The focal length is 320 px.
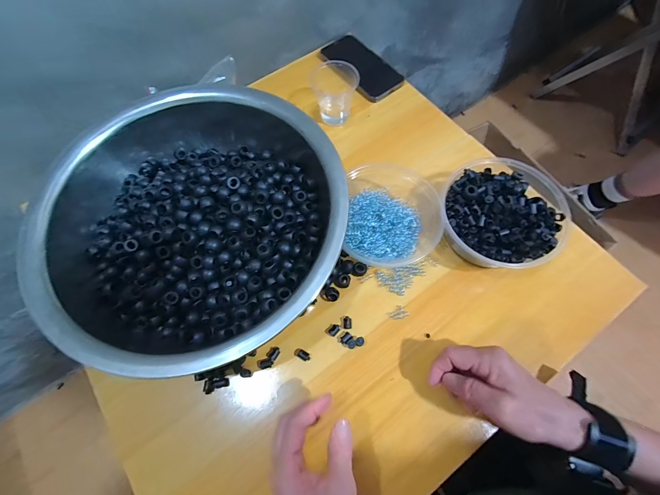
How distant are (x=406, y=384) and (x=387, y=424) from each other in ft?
0.148

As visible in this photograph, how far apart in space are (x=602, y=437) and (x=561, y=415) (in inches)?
1.16

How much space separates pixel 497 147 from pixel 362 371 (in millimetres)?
746

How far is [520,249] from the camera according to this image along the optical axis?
1.162ft

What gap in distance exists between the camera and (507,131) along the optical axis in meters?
1.112

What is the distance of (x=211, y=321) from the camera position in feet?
1.111

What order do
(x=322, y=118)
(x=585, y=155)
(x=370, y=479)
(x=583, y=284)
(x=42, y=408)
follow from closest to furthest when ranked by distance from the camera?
(x=370, y=479) < (x=583, y=284) < (x=322, y=118) < (x=42, y=408) < (x=585, y=155)

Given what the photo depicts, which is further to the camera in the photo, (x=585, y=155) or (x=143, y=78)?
(x=585, y=155)

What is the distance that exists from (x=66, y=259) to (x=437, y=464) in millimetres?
449

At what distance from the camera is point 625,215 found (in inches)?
41.77

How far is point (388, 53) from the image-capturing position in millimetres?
674

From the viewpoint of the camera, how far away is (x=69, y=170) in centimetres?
35.4

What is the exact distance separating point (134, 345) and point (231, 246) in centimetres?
14.1

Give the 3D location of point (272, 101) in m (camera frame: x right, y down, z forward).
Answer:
(-0.069, -0.176, 0.380)

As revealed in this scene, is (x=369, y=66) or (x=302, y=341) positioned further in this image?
(x=369, y=66)

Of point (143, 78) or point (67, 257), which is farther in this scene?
point (143, 78)

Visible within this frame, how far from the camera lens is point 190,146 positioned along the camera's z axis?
17.60 inches

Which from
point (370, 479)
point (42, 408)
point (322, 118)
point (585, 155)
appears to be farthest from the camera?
point (585, 155)

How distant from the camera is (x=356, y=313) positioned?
0.382 m

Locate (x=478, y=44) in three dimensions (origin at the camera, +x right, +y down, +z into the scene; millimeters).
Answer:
(414, -566, 878)

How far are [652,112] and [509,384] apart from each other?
4.652 feet

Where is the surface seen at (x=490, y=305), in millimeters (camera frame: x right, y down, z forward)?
(198, 72, 390)

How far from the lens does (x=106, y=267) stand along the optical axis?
36.9 cm
